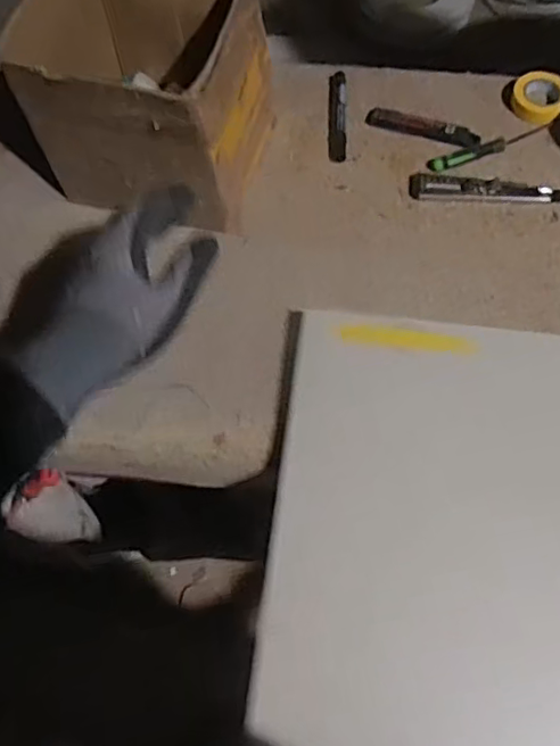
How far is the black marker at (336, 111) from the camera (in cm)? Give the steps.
Edges: (337, 71), (337, 163)
Physical size across the view: about 10.6 cm
Size in pixels = 163 - 71 = 92 px
Focal length: about 660 px
Distance from the camera = focal length * physical size / size in pixels = 660 * 10.6 / 92 = 76.0 cm
